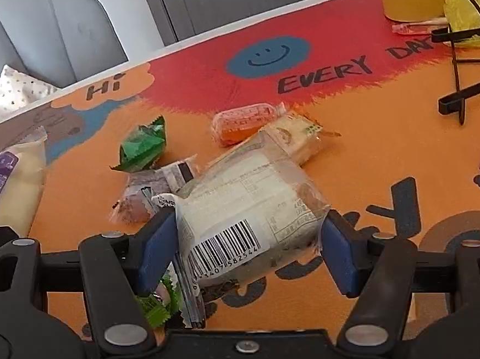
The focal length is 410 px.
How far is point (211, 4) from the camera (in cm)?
194.5
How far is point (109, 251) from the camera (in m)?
0.087
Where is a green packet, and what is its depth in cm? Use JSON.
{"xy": [142, 146], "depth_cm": 31.9}
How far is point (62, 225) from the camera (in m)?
0.312
